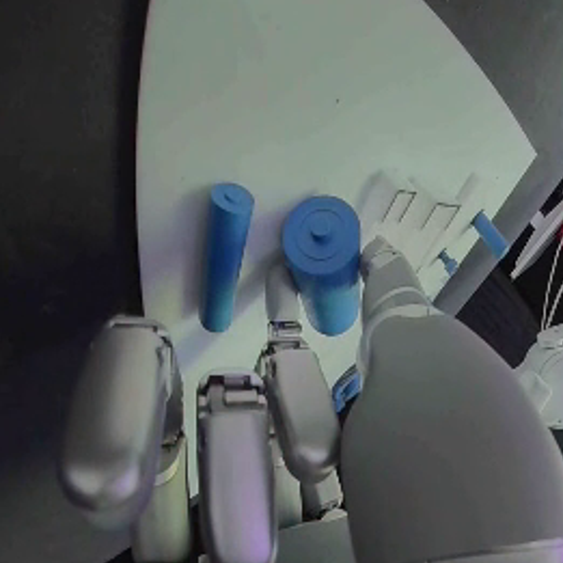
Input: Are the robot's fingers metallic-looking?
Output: Yes, they look metallic.
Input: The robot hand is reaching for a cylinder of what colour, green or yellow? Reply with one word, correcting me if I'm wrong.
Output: Blue
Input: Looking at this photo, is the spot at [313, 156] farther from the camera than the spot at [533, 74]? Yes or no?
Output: no
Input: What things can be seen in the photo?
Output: A robot hand, a thin and a thick blue cylinder, and some white and blue pieces on a pale tabletop, with white objects off to the right.
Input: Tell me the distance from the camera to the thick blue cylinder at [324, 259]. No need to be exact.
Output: 12 centimeters
